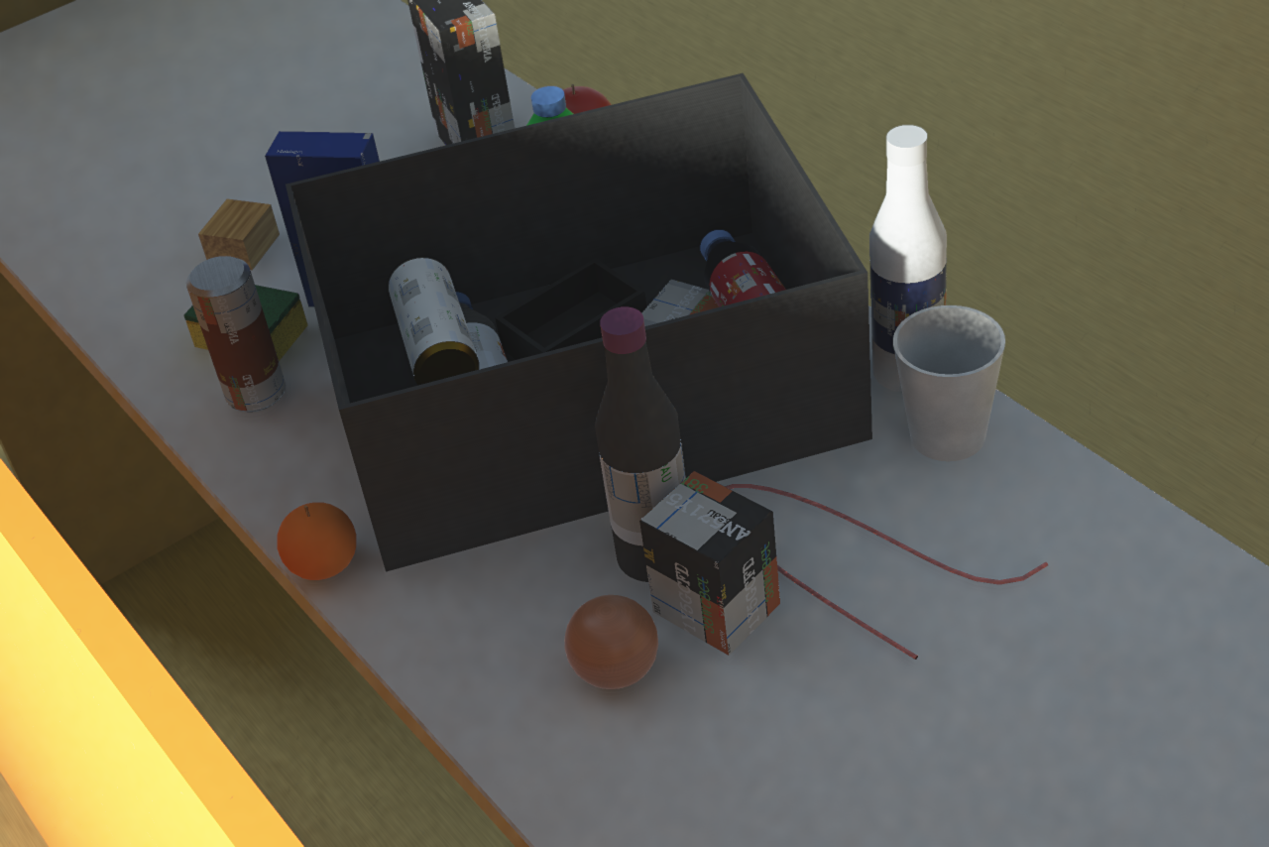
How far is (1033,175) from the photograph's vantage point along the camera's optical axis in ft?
10.224

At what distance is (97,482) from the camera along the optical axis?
8.340ft

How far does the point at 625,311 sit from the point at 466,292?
413mm

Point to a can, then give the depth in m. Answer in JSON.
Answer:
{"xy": [431, 321], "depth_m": 1.478}

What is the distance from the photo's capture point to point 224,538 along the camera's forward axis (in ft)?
8.789

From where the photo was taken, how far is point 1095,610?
4.352 feet

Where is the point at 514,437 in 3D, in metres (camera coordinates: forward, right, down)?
(1.378, -0.090, 0.011)

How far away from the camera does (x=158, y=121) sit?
6.410ft

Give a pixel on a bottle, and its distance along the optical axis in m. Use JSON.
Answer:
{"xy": [904, 250], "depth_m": 1.422}

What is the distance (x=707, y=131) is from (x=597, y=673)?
546mm

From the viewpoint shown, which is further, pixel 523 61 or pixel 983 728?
pixel 523 61

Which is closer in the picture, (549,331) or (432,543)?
(432,543)

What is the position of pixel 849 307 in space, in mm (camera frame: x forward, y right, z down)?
(1385, 161, -87)

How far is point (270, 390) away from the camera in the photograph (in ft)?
5.175

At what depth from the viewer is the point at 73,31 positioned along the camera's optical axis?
6.949 ft

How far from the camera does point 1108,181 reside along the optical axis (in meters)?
3.082

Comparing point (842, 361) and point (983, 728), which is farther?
point (842, 361)

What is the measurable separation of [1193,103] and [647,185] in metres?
1.890

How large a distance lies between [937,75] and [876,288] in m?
2.012
